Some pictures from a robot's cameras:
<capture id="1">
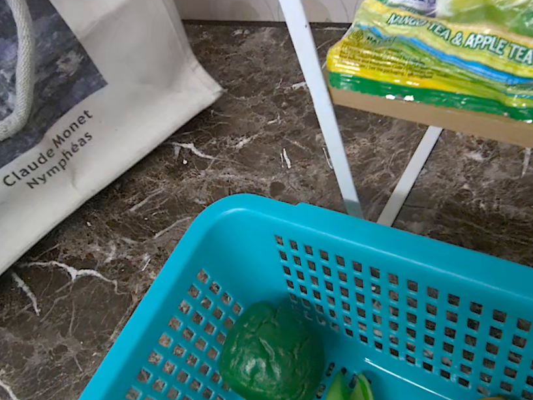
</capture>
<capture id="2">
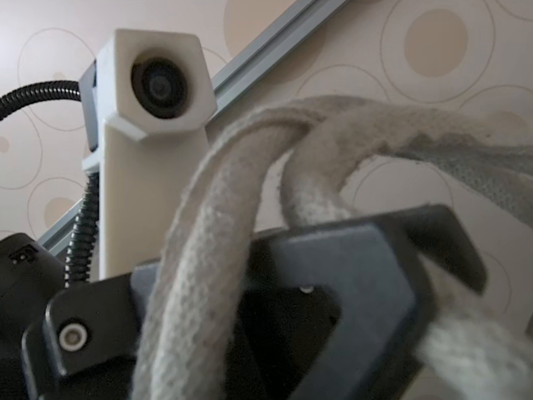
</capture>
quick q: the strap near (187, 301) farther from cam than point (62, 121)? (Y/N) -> N
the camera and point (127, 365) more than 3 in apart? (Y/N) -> Y
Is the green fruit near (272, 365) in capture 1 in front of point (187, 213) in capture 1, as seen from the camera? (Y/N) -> Y
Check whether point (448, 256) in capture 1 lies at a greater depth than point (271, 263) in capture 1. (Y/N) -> N
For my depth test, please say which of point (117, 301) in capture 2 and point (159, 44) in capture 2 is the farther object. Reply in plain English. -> The farther one is point (159, 44) in capture 2.
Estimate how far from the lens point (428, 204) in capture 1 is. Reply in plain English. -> It's roughly 14.0 in from the lens.
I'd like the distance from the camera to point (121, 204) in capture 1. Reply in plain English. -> The depth is 18.8 in.
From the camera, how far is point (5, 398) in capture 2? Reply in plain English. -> I'd say 6.7 in.
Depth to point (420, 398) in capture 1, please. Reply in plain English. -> Point (420, 398) in capture 1 sits about 10.9 in away.
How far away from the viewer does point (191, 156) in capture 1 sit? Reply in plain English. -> I'd say 19.1 in.
